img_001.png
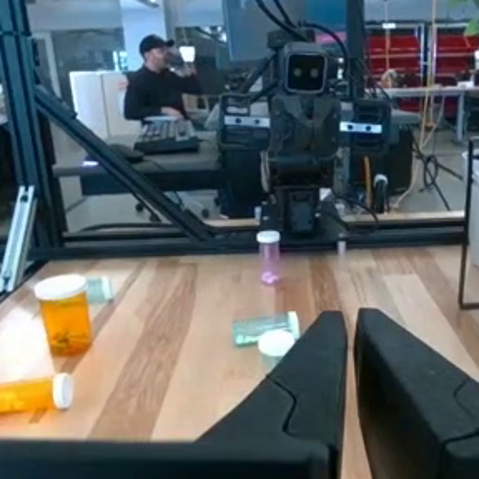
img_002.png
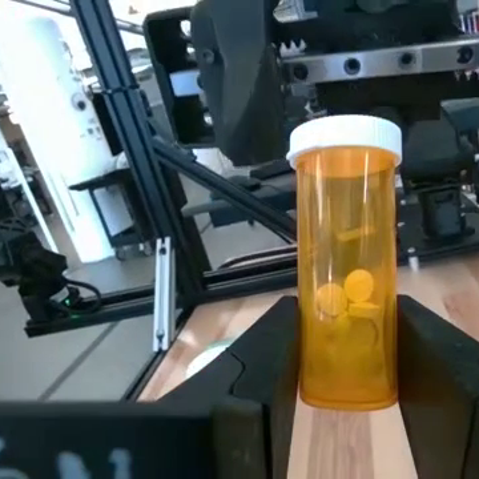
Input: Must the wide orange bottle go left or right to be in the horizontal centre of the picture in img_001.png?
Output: right
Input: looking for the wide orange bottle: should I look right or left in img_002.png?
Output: right
